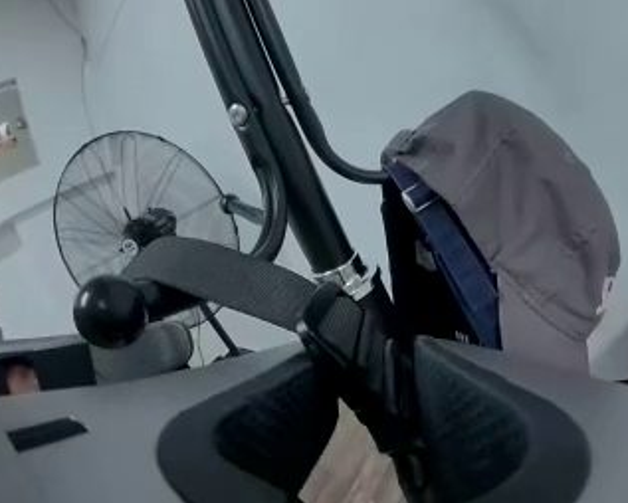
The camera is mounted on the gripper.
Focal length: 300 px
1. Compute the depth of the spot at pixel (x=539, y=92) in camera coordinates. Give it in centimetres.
45.1 centimetres
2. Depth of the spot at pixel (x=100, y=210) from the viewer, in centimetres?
107.6 centimetres
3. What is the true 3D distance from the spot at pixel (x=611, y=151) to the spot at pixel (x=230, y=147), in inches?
47.3 inches
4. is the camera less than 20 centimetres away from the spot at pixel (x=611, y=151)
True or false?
False
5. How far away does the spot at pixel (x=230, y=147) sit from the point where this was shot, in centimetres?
112.8 centimetres
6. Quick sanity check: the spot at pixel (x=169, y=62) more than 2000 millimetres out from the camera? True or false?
False
